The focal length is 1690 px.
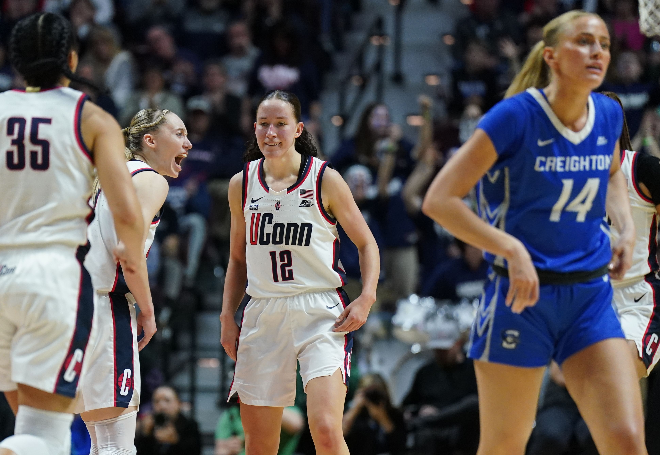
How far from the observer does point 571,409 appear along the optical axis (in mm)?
13984

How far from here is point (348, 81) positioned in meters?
25.1

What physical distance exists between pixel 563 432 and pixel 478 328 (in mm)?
6214

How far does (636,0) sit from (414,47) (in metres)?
4.19

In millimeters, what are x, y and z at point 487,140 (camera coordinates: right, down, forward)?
(668, -368, 7148)

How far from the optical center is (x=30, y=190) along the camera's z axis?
663 cm

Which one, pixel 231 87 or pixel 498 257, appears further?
pixel 231 87

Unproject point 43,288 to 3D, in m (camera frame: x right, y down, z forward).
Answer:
(-1.10, 0.23, 6.47)

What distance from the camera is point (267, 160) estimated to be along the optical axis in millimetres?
9555

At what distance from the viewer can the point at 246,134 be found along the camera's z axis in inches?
840

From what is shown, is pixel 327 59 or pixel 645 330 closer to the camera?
pixel 645 330

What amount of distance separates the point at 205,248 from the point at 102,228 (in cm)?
1097

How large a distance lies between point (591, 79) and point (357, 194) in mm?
11322

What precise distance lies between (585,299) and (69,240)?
2225 millimetres

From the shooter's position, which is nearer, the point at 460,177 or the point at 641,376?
the point at 460,177

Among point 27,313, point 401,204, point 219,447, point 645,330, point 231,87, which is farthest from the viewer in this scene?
point 231,87

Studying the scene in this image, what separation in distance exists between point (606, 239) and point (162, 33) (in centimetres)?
1643

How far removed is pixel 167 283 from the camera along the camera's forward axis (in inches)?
734

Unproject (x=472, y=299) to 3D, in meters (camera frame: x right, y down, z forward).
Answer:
(1.41, 0.72, 16.72)

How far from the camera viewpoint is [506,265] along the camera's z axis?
289 inches

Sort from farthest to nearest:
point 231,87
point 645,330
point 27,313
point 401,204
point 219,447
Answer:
point 231,87 → point 401,204 → point 219,447 → point 645,330 → point 27,313

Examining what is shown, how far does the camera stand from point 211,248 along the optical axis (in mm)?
19750

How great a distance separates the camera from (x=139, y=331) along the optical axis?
911cm
